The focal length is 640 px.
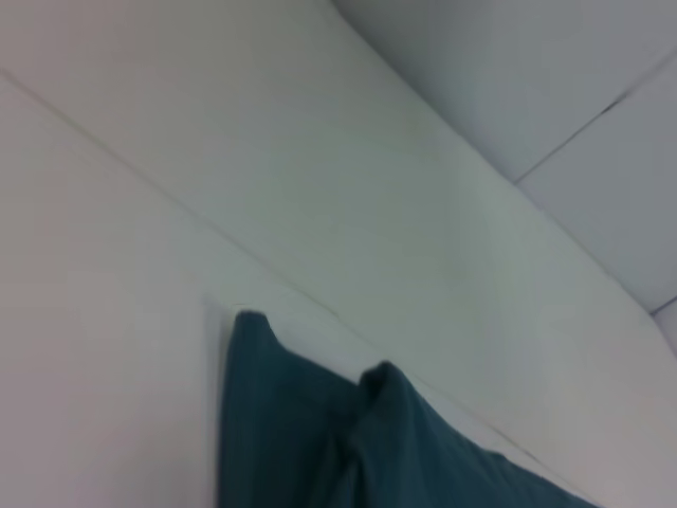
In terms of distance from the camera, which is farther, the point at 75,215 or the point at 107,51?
the point at 107,51

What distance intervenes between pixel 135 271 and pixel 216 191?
0.313ft

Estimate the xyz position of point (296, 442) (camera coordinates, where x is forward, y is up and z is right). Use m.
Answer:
(0.260, -0.074, -0.014)

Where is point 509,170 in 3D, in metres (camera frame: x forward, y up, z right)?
(0.946, 0.129, 0.260)

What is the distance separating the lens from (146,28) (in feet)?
1.341

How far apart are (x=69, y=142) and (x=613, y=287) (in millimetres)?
913

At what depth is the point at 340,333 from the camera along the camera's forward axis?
0.347 meters

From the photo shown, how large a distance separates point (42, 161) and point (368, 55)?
0.602 m

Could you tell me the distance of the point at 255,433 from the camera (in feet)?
0.798

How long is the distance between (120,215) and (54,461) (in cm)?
11.9

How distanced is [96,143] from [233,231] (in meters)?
0.078

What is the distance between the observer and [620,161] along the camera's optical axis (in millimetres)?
946

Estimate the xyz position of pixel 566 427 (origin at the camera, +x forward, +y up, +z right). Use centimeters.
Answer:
(50.2, -13.0, 18.1)

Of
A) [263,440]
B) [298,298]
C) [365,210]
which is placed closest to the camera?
[263,440]

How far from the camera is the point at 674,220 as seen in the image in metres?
1.011

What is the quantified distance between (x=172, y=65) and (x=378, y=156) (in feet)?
0.771

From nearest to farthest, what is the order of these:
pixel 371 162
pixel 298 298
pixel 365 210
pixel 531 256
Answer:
pixel 298 298 < pixel 365 210 < pixel 371 162 < pixel 531 256

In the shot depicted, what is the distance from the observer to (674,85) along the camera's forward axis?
882 millimetres

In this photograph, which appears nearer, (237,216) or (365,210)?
(237,216)

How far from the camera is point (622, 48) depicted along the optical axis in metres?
0.850

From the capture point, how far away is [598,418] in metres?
0.571

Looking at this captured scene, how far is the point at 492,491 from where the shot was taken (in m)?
0.353

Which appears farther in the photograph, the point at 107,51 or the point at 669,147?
the point at 669,147
